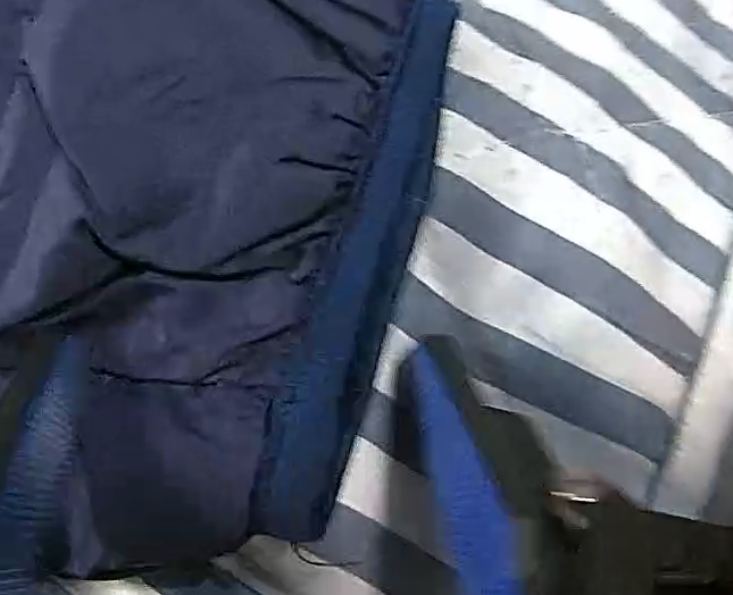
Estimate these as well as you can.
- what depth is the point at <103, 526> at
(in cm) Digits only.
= 11
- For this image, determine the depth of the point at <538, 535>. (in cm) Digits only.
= 7
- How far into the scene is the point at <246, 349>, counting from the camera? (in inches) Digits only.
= 5
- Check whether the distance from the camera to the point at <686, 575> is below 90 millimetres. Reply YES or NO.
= YES
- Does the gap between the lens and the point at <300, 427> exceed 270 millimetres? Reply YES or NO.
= NO
